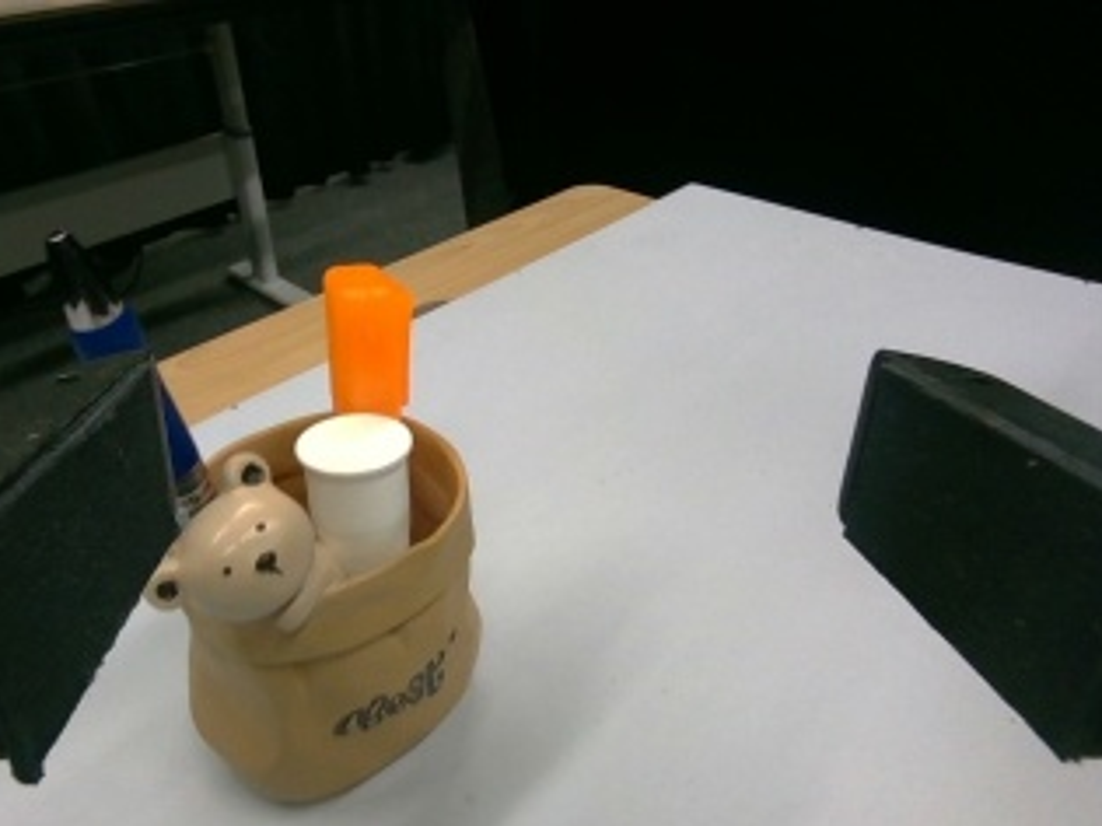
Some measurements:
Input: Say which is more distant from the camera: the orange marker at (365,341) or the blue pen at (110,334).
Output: the orange marker
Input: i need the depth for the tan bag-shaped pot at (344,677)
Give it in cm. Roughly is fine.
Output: roughly 18 centimeters
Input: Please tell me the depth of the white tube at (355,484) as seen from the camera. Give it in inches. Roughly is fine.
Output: roughly 7 inches
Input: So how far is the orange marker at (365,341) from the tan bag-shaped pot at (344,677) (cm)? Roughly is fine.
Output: roughly 8 centimeters
